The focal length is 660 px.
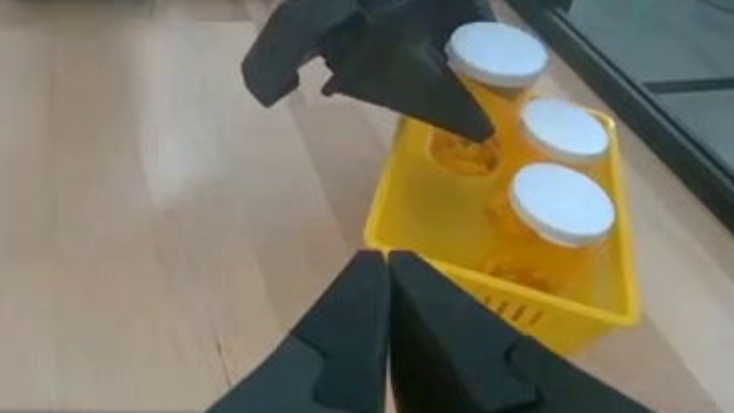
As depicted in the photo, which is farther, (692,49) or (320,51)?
(692,49)

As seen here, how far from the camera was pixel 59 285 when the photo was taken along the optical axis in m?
0.284

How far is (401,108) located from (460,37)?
4.6 cm

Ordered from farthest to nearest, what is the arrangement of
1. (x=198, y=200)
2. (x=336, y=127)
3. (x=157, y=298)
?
(x=336, y=127) > (x=198, y=200) > (x=157, y=298)

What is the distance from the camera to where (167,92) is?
400 mm

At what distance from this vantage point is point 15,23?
41.9 centimetres

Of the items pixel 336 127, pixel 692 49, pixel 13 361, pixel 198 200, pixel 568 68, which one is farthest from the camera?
pixel 692 49

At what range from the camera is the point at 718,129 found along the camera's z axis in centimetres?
235.4

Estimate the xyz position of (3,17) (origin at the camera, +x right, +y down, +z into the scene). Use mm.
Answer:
(-250, -130, 422)

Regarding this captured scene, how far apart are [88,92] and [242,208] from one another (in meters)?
0.132

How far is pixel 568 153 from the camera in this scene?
1.046ft

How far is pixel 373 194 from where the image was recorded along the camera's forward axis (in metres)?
0.371

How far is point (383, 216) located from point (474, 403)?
0.729ft

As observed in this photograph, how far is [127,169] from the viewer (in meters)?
0.344

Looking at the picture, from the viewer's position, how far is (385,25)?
0.273 m

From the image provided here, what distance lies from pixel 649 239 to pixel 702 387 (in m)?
0.099

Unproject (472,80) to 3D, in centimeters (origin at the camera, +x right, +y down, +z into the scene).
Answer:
(4.9, -5.9, 30.5)

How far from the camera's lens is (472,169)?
1.139 ft

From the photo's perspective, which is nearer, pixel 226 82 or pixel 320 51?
pixel 320 51

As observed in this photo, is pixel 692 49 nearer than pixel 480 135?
No

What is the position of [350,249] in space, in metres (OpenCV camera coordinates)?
(-0.009, 0.022, 0.339)

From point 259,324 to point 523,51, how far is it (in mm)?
178
